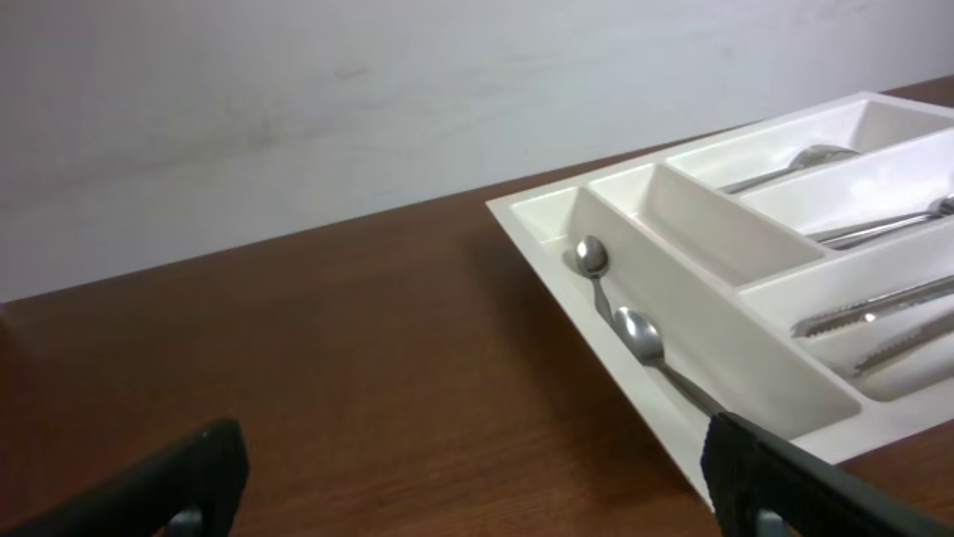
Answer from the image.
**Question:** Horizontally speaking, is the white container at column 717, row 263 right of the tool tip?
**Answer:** Yes.

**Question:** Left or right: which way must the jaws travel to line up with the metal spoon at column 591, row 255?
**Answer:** Right.

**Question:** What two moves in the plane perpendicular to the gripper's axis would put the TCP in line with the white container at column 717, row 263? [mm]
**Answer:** 199 millimetres right, 100 millimetres down.

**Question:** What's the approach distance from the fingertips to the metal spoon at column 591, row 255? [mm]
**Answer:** About 315 millimetres.

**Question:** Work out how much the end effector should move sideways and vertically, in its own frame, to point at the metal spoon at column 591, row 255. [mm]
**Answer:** 98 millimetres right, 103 millimetres down.

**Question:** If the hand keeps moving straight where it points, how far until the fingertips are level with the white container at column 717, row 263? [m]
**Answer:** About 0.293 metres.

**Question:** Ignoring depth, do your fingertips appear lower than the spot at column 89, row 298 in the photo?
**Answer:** Yes.

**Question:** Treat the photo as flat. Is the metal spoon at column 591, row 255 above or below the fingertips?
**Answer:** Above.

